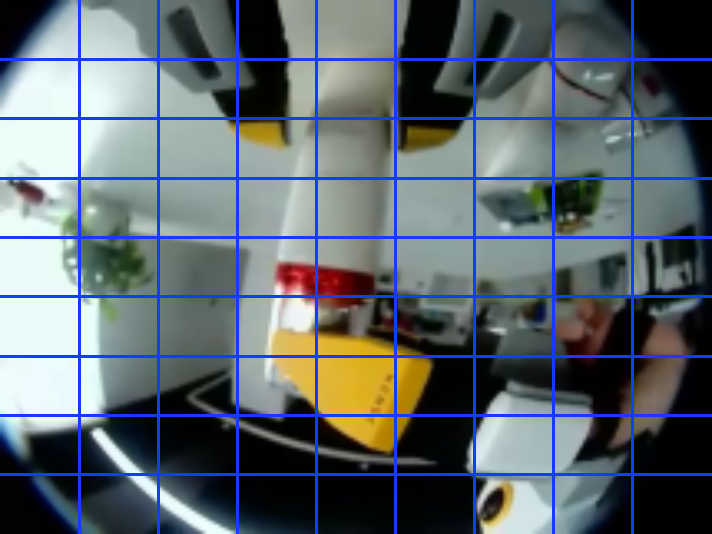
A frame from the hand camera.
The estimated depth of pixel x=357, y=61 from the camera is 3.8 in.
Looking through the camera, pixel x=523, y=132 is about 4.6 in away.
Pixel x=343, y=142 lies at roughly 3.3 in from the camera.
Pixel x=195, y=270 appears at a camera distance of 104.4 in.
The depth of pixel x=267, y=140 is 3.6 in.
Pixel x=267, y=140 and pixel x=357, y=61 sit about 2.8 in from each other.
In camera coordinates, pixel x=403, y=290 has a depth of 90.2 in.
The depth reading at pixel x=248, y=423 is 89.5 in.
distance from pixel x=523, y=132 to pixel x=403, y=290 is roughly 89.2 in
